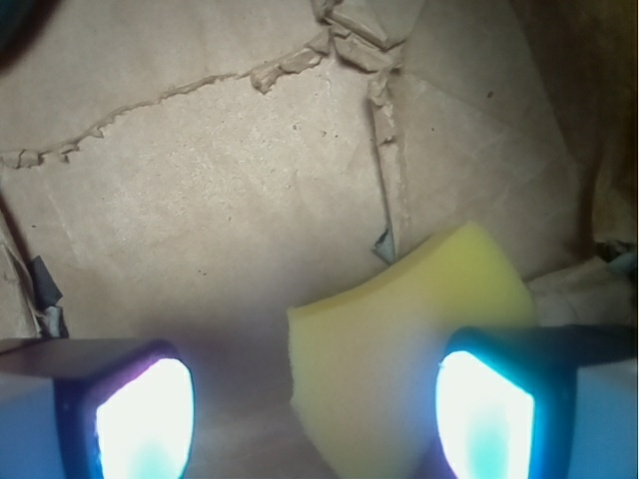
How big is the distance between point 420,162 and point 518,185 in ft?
0.098

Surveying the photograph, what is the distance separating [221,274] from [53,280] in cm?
4.8

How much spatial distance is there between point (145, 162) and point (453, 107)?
0.087 meters

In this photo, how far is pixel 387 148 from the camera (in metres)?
0.091

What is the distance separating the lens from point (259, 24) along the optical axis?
0.086 metres

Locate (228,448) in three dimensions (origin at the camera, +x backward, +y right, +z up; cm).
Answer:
(-9.6, -2.3, -6.1)

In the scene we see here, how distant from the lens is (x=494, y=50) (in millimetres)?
87

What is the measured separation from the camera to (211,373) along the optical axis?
94 mm

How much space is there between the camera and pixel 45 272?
3.52 inches

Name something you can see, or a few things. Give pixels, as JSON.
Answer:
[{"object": "green sponge", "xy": [399, 328]}]

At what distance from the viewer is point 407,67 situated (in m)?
0.088

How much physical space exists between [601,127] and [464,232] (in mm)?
52

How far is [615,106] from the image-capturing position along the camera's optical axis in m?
0.082

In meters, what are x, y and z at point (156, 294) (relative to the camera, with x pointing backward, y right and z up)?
(-0.092, -0.042, -0.014)

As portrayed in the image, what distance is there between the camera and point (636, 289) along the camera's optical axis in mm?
73
